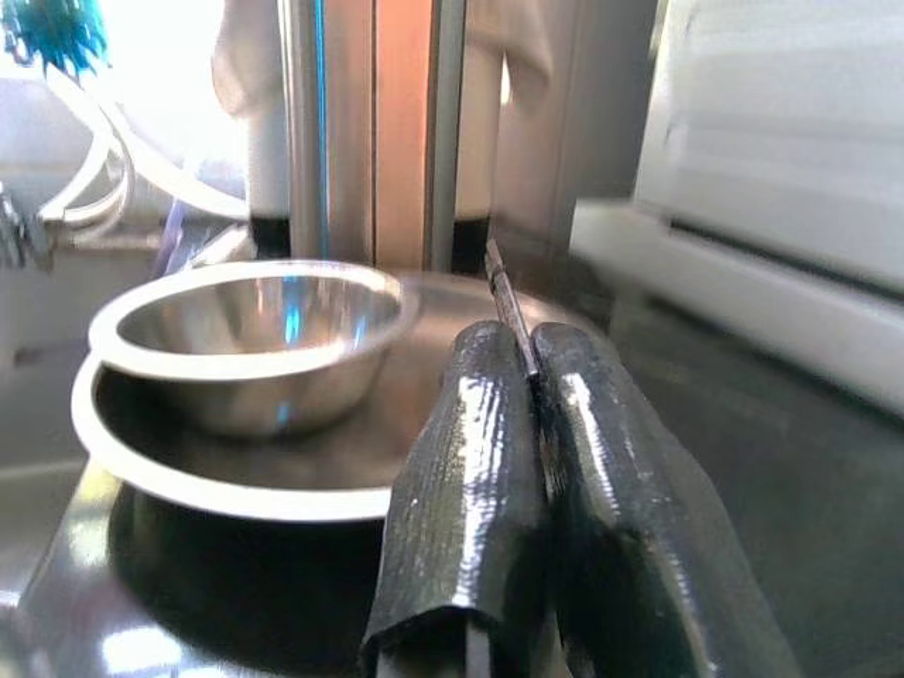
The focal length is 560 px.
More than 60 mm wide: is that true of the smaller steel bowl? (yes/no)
Yes.
